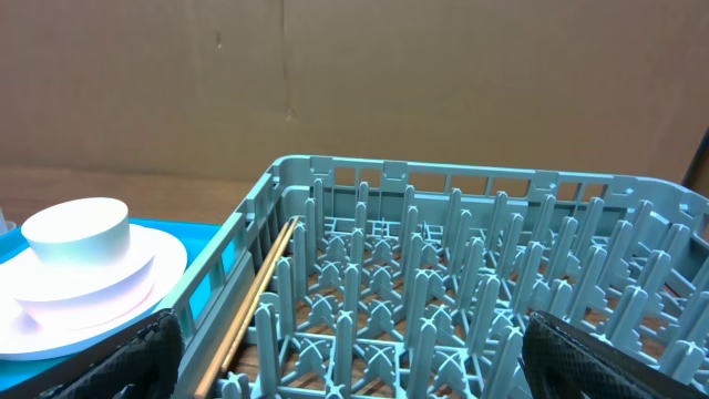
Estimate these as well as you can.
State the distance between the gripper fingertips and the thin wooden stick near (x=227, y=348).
Around 22.1 centimeters, I'd say.
